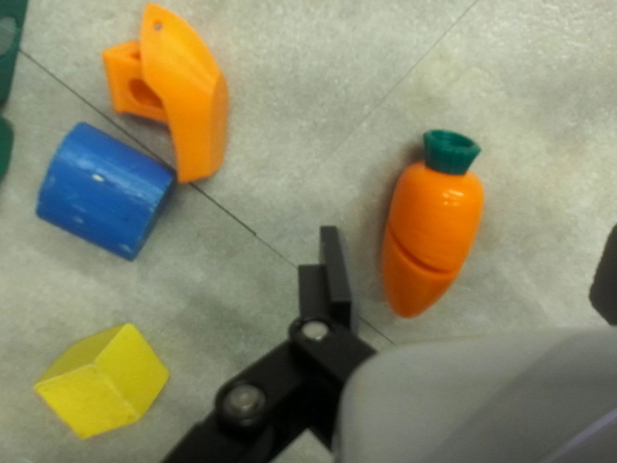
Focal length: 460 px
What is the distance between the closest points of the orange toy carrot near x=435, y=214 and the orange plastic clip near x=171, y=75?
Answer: 2.7 inches
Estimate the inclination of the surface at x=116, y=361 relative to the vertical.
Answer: 15°
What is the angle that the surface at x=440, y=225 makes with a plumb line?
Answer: 77°
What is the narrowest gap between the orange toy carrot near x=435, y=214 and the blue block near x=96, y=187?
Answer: 3.3 inches
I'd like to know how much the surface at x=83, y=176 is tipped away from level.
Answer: 18°
